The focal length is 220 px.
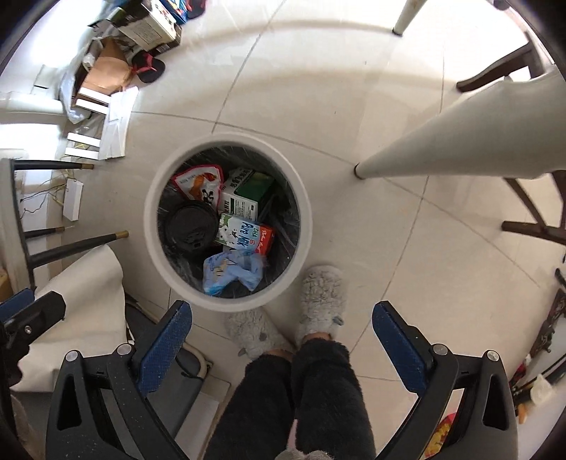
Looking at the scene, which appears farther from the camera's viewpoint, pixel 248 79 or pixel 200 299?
pixel 248 79

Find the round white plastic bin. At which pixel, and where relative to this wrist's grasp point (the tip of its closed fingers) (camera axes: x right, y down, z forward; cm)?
(301, 198), offset (2.3, -8.8, 13.3)

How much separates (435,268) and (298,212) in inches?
19.70

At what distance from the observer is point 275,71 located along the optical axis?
46.9cm

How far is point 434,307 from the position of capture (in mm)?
534

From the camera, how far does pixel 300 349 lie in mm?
460

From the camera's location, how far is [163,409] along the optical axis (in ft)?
1.263

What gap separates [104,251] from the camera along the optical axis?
475 millimetres

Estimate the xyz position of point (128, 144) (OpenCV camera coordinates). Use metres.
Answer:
(-0.507, -0.320, 0.541)

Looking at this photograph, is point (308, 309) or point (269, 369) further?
point (308, 309)

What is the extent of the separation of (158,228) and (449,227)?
705 millimetres

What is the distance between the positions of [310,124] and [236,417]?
2.216 ft

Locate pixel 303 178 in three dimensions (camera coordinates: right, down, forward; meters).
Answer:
(0.053, -0.151, 0.516)

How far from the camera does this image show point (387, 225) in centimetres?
51.2

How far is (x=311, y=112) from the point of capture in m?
0.484

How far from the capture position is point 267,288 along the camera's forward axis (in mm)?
296

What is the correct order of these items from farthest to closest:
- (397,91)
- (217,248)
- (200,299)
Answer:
1. (397,91)
2. (217,248)
3. (200,299)

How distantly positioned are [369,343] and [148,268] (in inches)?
28.78
